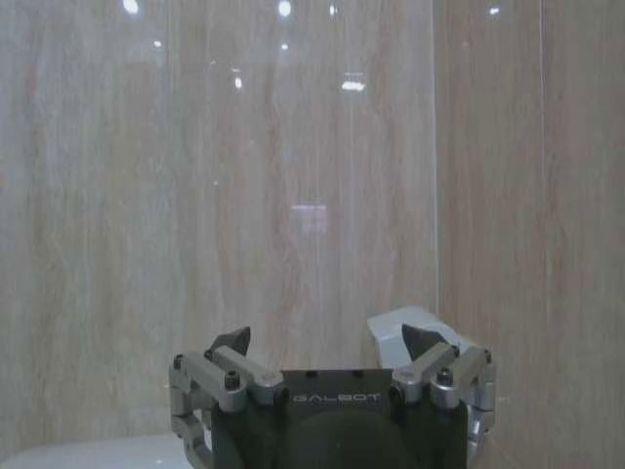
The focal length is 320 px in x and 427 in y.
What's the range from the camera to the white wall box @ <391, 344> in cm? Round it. It's about 41 cm away.
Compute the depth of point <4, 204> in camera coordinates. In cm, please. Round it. Depth: 51 cm.
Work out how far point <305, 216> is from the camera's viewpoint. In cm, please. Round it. Estimated at 53 cm.
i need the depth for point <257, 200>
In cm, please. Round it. That's 53 cm.
